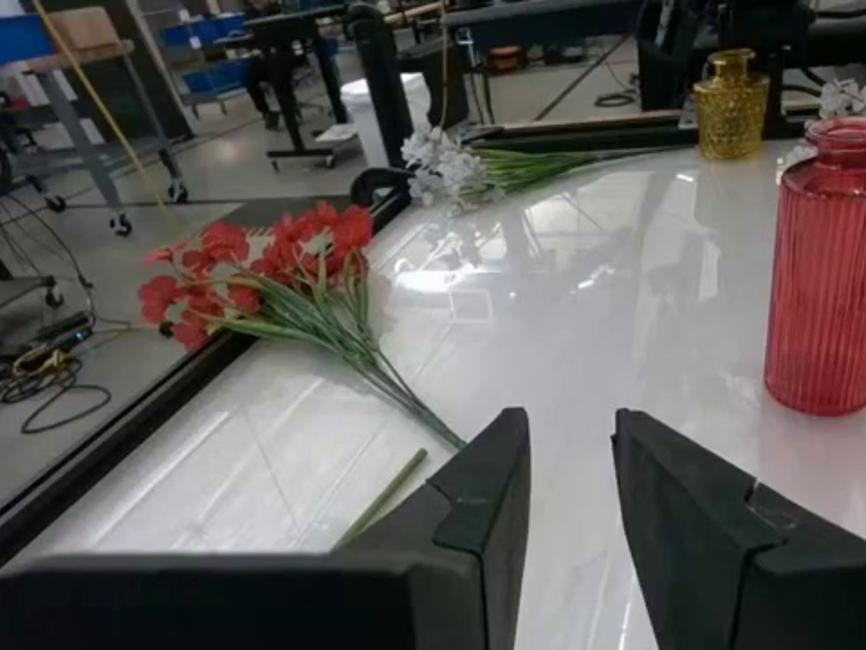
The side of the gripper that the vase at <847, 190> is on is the right.
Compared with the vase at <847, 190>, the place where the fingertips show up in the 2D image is lower.
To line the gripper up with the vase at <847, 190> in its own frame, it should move 4.7in to the right and 1.1in up.
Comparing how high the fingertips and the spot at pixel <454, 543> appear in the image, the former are higher.
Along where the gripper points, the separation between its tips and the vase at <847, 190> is 5.6in.
